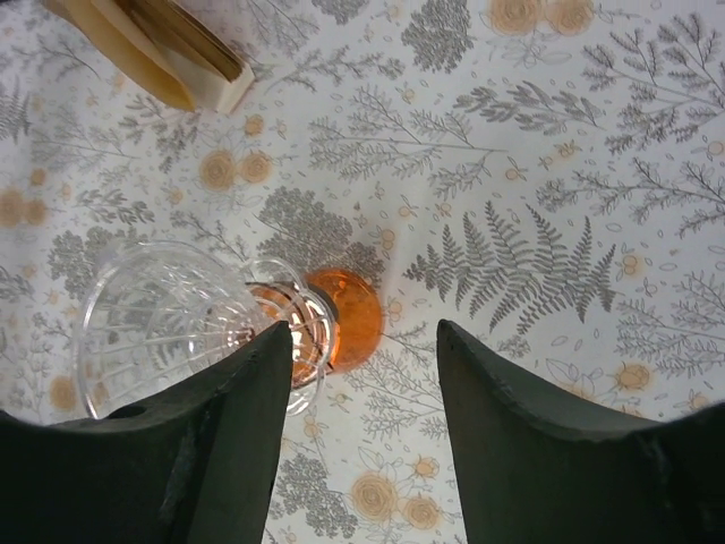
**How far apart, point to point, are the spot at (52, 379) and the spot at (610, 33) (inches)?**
24.5 inches

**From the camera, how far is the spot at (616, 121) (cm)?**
32.0 centimetres

